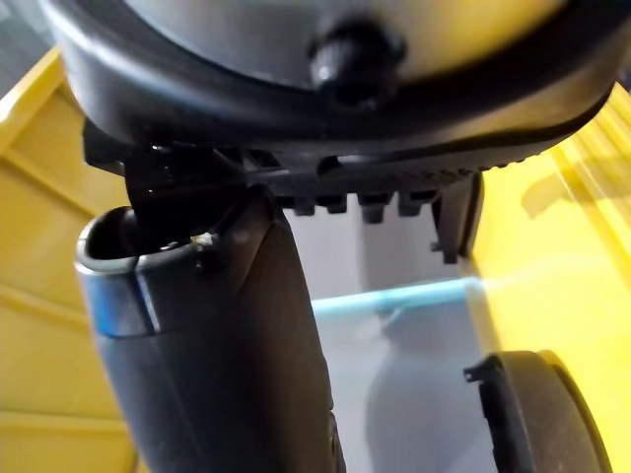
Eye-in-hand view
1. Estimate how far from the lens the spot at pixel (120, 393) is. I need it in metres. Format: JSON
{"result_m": 0.062}
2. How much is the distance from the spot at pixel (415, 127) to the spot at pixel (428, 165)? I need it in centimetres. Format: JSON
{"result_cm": 1.5}
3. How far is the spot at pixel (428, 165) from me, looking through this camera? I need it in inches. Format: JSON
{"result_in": 2.8}
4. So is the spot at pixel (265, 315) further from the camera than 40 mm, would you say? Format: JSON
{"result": true}
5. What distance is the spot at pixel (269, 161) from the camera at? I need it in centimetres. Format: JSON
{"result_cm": 7.6}
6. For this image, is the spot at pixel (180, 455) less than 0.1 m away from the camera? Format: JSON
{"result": true}
